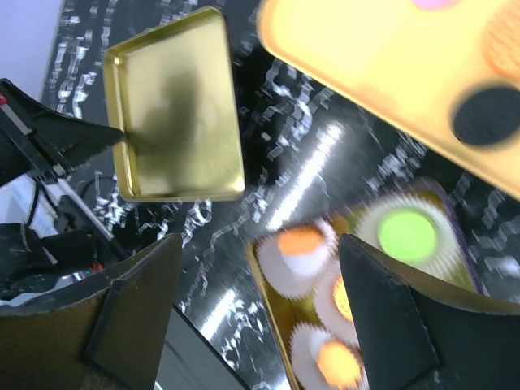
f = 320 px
(1) Relative to the gripper, is the orange cookie seen at (500, 38) positioned on the left or the right in this image?
A. right B. left
Solution: A
(2) From where the camera sits, is the gold tin seen at (171, 89) farther or closer than the orange cookie seen at (500, 38)?
A. closer B. farther
Solution: B
(3) Relative position in the image: is the orange cookie seen at (500, 38) right or left of the orange tray seen at (405, 61)?
A. right B. left
Solution: A
(4) From the camera's point of view, does the black cookie seen at (486, 119) need to move closer or farther to get to the gold tin seen at (171, 89)?
A. closer B. farther
Solution: B
(5) Going by the photo, to move the orange tray seen at (405, 61) to where the gold tin seen at (171, 89) is, would you go right or left?
A. left B. right
Solution: A
